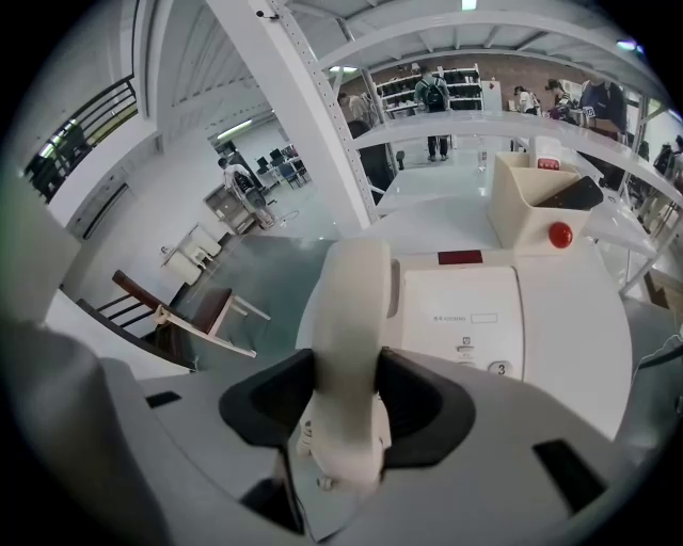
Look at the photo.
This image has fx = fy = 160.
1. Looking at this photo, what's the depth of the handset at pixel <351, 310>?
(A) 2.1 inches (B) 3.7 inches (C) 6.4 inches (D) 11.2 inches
B
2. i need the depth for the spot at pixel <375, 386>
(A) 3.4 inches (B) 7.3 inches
A
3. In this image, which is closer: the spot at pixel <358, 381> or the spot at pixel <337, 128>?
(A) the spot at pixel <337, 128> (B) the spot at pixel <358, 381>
B
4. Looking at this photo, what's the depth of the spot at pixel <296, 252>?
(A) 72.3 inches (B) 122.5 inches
A
